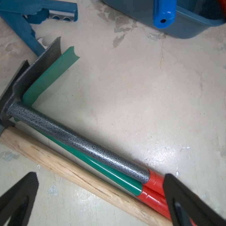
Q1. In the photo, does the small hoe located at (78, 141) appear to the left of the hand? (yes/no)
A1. yes

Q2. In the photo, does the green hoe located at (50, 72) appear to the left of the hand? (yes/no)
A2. yes

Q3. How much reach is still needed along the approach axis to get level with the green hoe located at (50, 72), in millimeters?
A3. ~128 mm

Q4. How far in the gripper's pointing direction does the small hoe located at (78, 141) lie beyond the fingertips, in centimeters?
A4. ~8.5 cm

